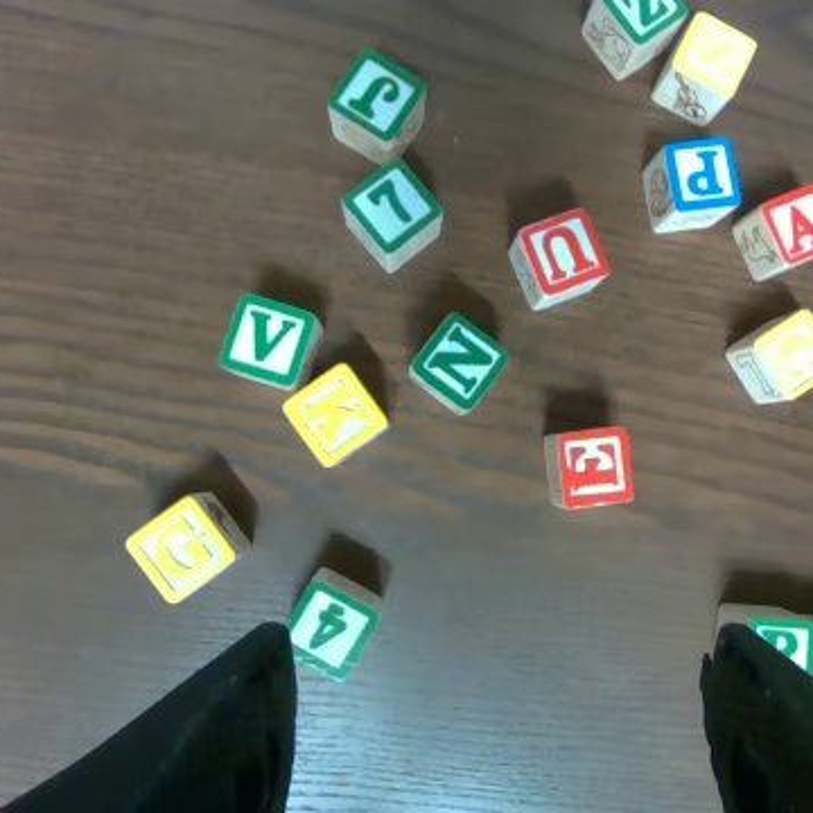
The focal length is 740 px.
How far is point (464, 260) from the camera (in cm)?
32.5
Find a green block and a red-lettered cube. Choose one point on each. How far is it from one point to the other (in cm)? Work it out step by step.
Green block: at (457, 364), depth: about 29.1 cm
Red-lettered cube: at (558, 256), depth: about 29.9 cm
Gap in the image plane: about 6.0 cm
Depth gap = 29.9 - 29.1 = 0.8 cm
Total distance = sqrt(gap in the image plane^2 + depth gap^2) = sqrt(6.0^2 + 0.8^2) = 6.1 cm
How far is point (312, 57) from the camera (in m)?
0.324
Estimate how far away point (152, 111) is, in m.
0.314
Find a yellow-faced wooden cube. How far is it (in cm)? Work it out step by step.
Position in the image: (190, 540)
Opposite edges: (163, 512), (211, 577)
Span in the image = sqrt((211 - 163)^2 + (577 - 512)^2) = 81 px
Actual span: about 3.0 cm
Distance = focal length * actual span / span in the image = 740 * 3.0 / 81 = 27.4 cm
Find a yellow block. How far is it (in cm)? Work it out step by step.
Position in the image: (333, 409)
Opposite edges: (311, 382), (359, 448)
Span in the image = sqrt((359 - 311)^2 + (448 - 382)^2) = 82 px
Actual span: about 3.1 cm
Distance = focal length * actual span / span in the image = 740 * 3.1 / 82 = 28.0 cm
